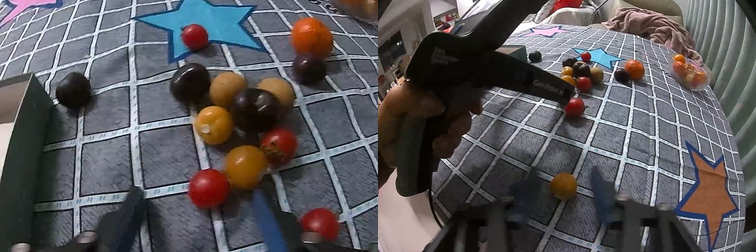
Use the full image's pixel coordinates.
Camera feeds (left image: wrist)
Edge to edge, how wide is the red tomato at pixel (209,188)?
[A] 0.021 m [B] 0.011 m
A
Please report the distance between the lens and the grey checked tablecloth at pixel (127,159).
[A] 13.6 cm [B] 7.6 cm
A
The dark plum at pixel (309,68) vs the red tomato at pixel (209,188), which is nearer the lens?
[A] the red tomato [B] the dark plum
A
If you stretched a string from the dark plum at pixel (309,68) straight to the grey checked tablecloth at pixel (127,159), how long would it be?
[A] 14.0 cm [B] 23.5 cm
A
